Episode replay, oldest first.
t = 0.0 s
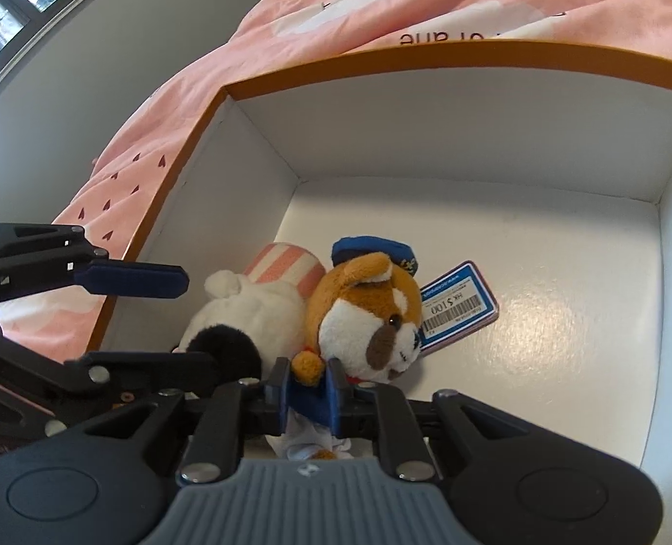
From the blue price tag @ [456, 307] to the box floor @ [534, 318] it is five centimetres.
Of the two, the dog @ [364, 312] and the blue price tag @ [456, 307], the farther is the blue price tag.
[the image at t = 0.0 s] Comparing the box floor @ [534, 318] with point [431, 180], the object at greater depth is point [431, 180].
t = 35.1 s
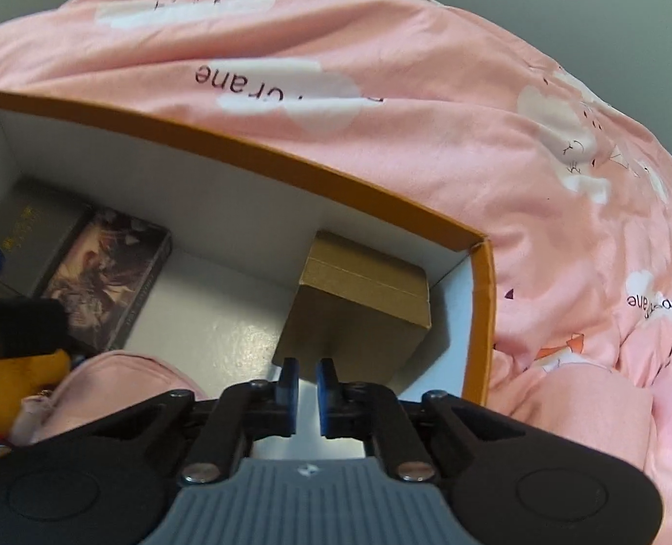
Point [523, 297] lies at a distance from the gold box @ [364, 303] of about eighteen centimetres.
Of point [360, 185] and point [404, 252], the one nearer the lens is point [360, 185].
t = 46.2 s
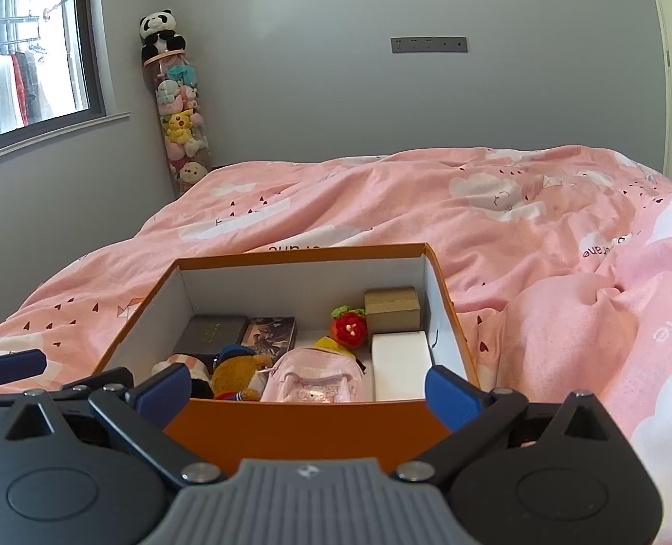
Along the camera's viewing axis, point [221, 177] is one hundred six centimetres out.
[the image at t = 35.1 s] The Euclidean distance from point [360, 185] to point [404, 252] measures four centimetres.
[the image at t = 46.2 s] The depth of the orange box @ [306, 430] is twenty-two centimetres.
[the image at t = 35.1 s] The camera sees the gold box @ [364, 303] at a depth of fifteen centimetres.
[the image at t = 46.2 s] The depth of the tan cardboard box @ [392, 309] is thirty-eight centimetres.
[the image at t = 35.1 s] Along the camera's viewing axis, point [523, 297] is twenty-seven centimetres out.
